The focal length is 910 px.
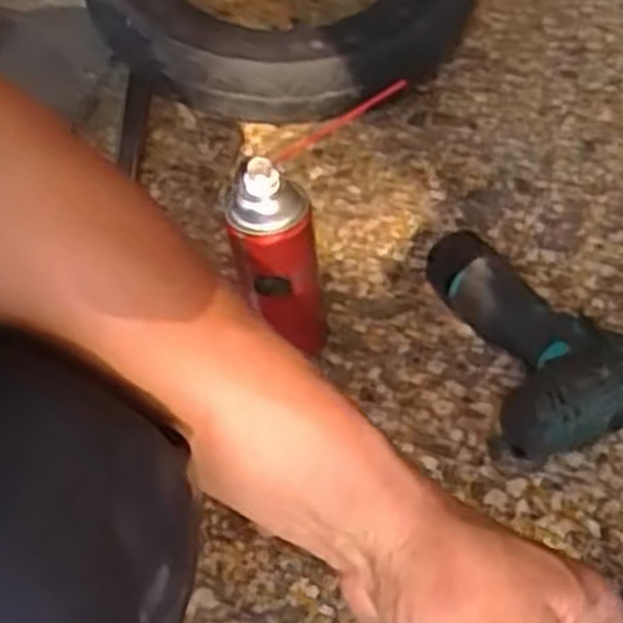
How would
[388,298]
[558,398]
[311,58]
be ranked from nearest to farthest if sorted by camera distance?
1. [558,398]
2. [388,298]
3. [311,58]

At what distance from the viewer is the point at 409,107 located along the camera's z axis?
0.88 metres

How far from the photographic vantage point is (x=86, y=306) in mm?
313

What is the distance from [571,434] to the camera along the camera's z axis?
0.60 metres

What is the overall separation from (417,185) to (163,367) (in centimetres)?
53.4

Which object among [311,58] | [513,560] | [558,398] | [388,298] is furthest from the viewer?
[311,58]

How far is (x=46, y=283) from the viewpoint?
31.4 centimetres

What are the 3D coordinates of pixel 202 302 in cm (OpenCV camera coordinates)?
(-3.9, -0.3, 32.7)

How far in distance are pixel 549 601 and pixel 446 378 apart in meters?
0.39

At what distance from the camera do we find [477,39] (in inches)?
36.86

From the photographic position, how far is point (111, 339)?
316 mm

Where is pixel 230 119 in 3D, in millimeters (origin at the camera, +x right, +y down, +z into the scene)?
(-76, -180, 874)

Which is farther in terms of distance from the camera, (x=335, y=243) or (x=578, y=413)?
(x=335, y=243)

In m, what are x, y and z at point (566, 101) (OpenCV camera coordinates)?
(0.242, -0.198, 0.863)

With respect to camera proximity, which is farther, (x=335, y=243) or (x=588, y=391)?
(x=335, y=243)

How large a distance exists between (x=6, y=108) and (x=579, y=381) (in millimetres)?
415

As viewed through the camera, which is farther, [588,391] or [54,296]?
[588,391]

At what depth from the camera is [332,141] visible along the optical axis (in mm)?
860

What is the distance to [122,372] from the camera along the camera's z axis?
0.32m

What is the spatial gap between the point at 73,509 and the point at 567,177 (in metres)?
0.65

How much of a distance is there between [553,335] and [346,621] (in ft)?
0.81

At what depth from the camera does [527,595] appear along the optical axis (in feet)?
0.97

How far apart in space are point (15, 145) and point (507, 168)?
1.884 ft
